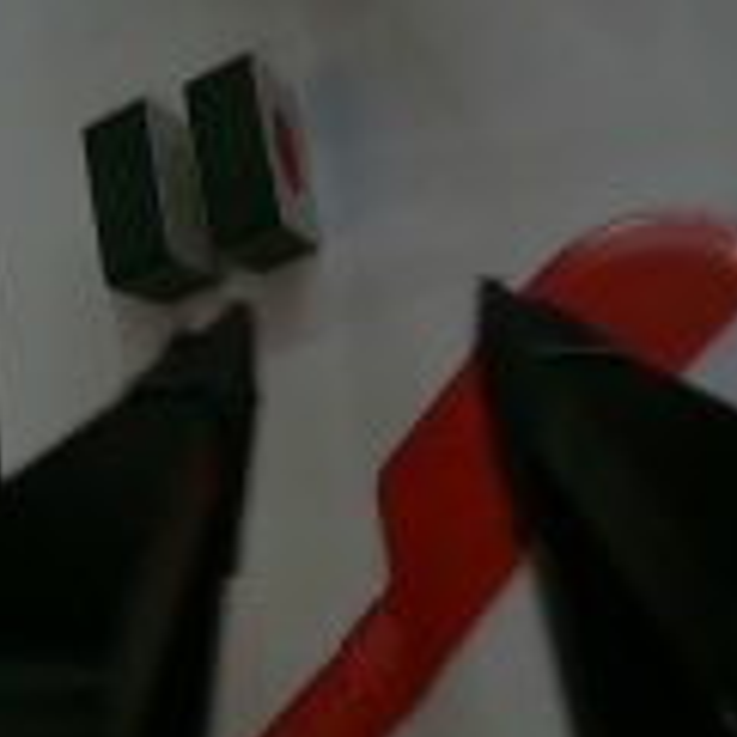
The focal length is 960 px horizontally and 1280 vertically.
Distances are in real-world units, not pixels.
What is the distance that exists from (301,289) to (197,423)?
173 mm

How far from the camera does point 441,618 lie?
0.845 feet

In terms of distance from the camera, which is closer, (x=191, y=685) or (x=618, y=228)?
(x=191, y=685)

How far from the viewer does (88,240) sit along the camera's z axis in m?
0.294

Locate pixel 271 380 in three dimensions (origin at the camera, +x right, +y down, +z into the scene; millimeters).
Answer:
(-28, 2, 275)

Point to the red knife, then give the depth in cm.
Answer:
[386,685], 26.0 cm

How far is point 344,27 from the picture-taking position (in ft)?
0.914

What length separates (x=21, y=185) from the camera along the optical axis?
0.302 metres

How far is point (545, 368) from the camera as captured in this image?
0.377 feet

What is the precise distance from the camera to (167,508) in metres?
0.089

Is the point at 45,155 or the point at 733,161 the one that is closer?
the point at 733,161

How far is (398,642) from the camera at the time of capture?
26.0 cm

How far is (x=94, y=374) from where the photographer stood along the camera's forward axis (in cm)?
28.9

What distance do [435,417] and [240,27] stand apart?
108 mm

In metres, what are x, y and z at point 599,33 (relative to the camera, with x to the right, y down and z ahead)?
(0.064, -0.069, 0.260)

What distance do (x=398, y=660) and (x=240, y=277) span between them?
92 millimetres

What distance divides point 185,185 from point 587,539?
17.7 cm

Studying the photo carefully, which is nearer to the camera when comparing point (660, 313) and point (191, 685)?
point (191, 685)
